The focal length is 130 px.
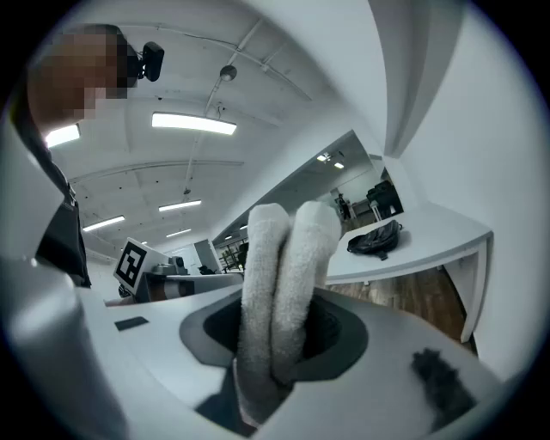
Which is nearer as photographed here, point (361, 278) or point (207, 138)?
point (361, 278)

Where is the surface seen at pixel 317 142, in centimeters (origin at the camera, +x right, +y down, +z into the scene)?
(76.3, -151.2, 216.8)

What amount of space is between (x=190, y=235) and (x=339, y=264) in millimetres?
6526

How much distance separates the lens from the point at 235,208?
455.5 centimetres

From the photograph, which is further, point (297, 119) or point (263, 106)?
point (297, 119)

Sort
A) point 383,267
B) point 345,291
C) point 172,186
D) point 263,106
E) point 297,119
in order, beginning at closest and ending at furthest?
1. point 383,267
2. point 345,291
3. point 263,106
4. point 297,119
5. point 172,186

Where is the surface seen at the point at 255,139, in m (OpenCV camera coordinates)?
(-0.550, -2.105, 2.959)

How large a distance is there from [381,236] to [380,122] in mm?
968

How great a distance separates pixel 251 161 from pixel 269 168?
770 millimetres

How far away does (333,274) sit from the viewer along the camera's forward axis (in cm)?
70.6

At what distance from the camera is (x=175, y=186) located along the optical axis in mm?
3296

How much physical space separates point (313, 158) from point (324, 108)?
993 millimetres

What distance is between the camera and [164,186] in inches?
119.31

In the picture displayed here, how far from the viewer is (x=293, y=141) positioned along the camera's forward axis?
2490 millimetres

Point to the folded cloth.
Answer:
(278, 283)

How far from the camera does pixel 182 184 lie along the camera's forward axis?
11.187 ft

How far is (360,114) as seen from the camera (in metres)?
1.290

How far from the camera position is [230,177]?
14.065 feet
